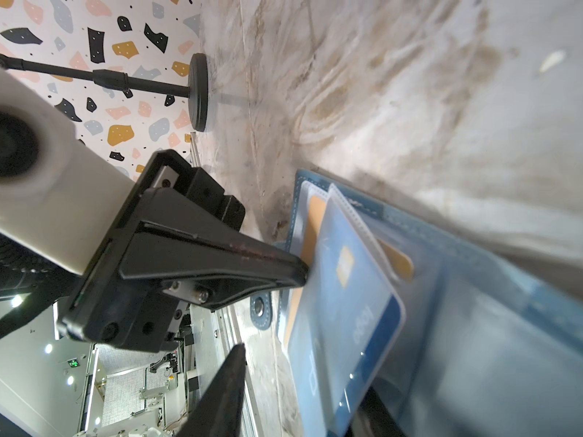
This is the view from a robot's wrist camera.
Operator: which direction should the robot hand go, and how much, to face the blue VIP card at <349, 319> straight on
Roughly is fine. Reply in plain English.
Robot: 0.02 m right and 0.03 m up to line up with the blue VIP card at <349, 319>.
